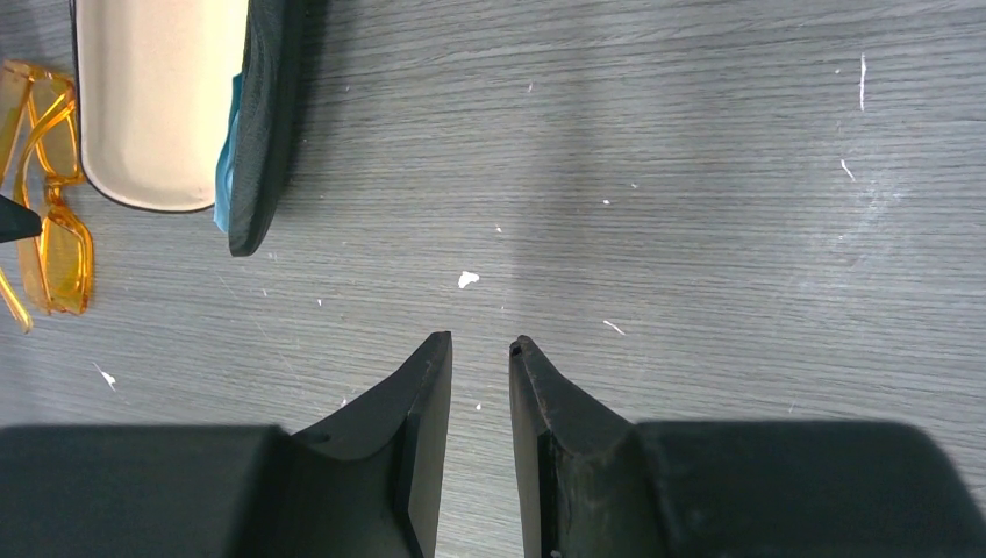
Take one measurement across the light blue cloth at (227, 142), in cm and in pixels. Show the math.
True size ≈ 5.7 cm
Edges: (219, 229), (233, 79)
Size in pixels = √((233 − 219)² + (229 − 79)²) = 151 px
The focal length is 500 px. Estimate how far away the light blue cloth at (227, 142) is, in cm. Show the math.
Depth = focal length × true size / size in pixels = 500 × 5.7 / 151 = 18.9 cm
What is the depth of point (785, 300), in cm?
17.9
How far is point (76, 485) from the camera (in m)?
0.031
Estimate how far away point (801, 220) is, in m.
0.170
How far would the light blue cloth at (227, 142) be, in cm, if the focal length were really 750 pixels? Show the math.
Depth = focal length × true size / size in pixels = 750 × 5.7 / 151 = 28.3 cm
